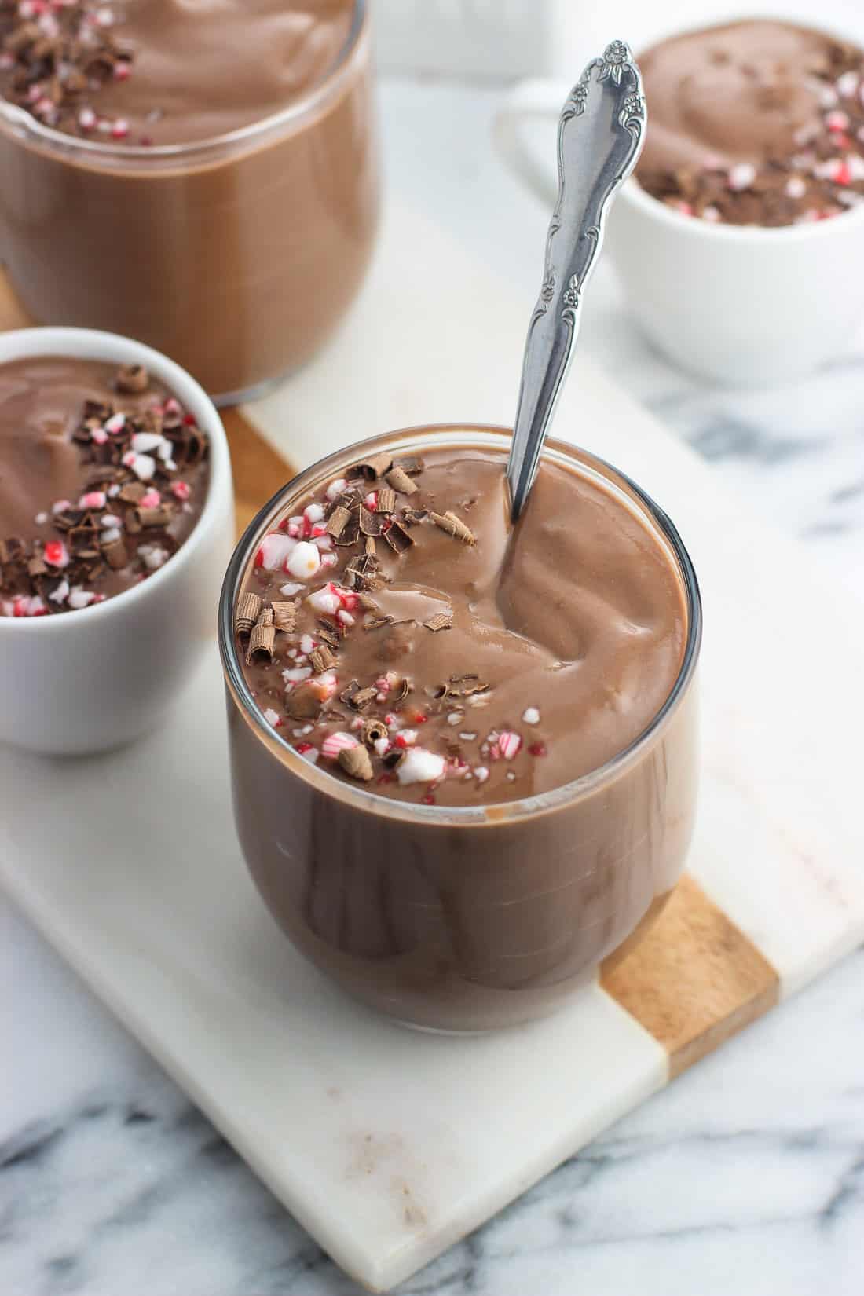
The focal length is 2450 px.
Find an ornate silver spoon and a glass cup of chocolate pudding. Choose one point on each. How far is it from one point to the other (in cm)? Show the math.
Ornate silver spoon: pixel (572, 243), depth ≈ 42.0 cm
Glass cup of chocolate pudding: pixel (464, 721), depth ≈ 40.4 cm
Difference across the image ≈ 8.4 cm
Depth difference = 42.0 - 40.4 = 1.6 cm
Distance = √(difference across the image² + depth difference²) = √(8.4² + 1.6²) = 8.6 cm
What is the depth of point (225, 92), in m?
0.517
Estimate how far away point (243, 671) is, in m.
0.417
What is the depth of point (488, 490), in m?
0.439
